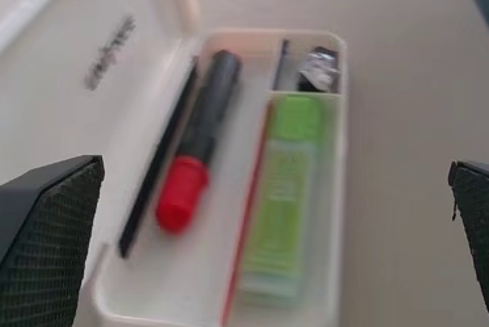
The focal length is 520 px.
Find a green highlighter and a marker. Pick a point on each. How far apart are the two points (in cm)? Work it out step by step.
Green highlighter: pixel (272, 267), depth: about 19.3 cm
Marker: pixel (186, 177), depth: about 23.1 cm
Offset in the image plane: about 4.7 cm
Depth offset = 23.1 - 19.3 = 3.8 cm
Total distance = sqrt(offset in the image plane^2 + depth offset^2) = sqrt(4.7^2 + 3.8^2) = 6.0 cm
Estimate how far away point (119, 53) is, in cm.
24.0
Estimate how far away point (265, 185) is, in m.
0.226
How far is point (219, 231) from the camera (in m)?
0.215
